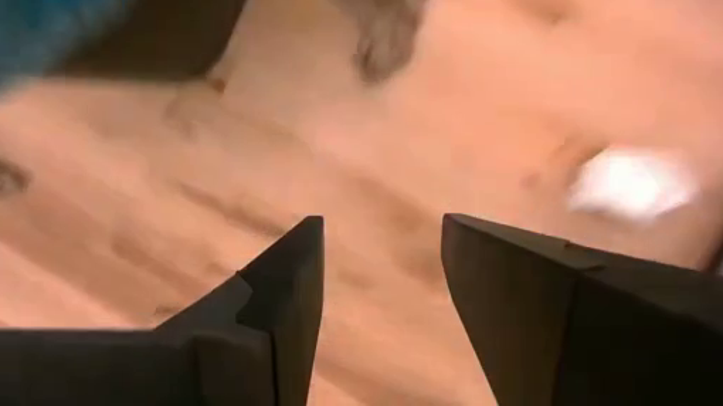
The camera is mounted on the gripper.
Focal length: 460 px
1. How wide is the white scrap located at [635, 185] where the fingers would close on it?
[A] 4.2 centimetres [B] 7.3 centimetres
[A]
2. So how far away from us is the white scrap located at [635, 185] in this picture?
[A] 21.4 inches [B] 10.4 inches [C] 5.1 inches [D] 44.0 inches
[B]
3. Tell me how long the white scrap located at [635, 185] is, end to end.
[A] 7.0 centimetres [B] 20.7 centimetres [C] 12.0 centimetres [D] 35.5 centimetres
[A]
